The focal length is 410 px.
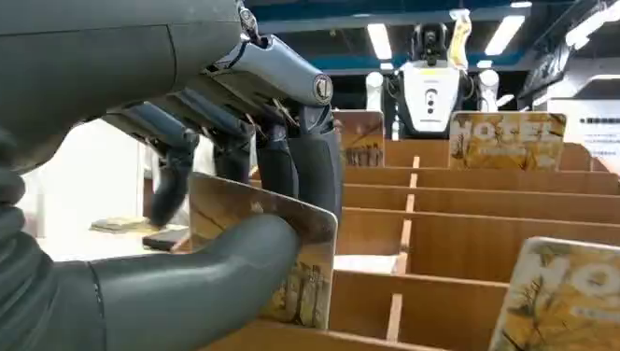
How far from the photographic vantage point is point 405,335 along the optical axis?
13.7 cm

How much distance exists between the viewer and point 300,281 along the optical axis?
119 millimetres

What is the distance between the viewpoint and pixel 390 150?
23.5 cm

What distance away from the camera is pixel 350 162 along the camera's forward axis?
225mm

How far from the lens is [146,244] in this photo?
47.2 cm

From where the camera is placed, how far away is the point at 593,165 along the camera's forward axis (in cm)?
20.1

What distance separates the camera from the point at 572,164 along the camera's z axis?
0.207 meters

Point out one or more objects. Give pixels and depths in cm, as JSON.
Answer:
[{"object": "yellow-printed hotel card", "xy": [314, 287], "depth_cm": 11.8}]
